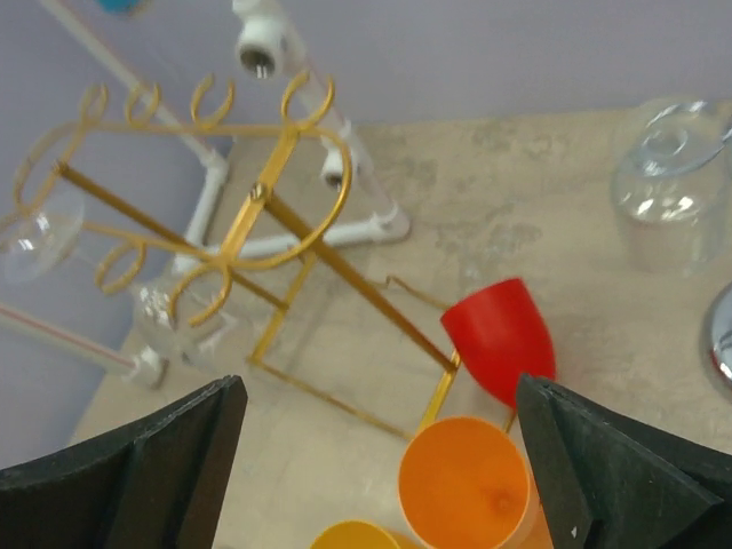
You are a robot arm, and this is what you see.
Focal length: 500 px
1. Give the depth of the spot at column 125, row 150 relative to the camera. Give it in millimetres. No need to be exact.
790 millimetres.
2. Given the spot at column 631, row 216 and the spot at column 520, row 116, return the one farther from the camera.
The spot at column 520, row 116.
3. Would you say the spot at column 160, row 150 is behind the spot at column 276, row 334, depth-wise, from the camera's view? (Y/N)
Y.
4. The spot at column 399, row 378 or the spot at column 81, row 158, which one's closer?
The spot at column 399, row 378.
